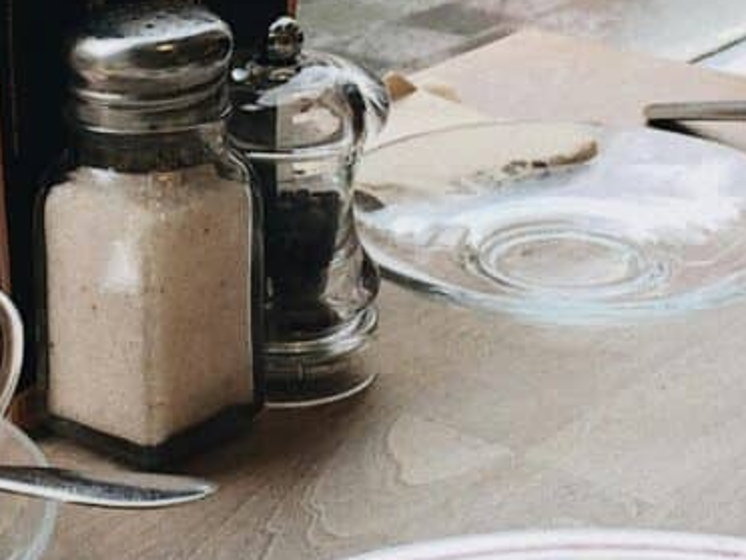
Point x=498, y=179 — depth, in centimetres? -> 79.4 centimetres, roughly.
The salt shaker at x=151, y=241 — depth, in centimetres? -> 62.0 centimetres, roughly.
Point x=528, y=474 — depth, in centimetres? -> 64.9 centimetres, roughly.
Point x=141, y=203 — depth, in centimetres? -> 62.1 centimetres, roughly.
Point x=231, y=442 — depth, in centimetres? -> 66.4 centimetres, roughly.
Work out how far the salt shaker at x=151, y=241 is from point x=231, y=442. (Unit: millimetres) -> They're about 61 millimetres apart.
